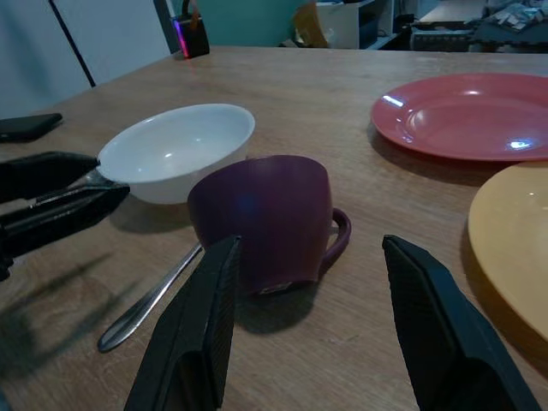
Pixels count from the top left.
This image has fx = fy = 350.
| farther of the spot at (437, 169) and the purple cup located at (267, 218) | the spot at (437, 169) |
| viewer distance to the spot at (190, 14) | 31.6 in |
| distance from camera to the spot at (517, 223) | 9.2 in |
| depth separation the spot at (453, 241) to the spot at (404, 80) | 9.7 in |
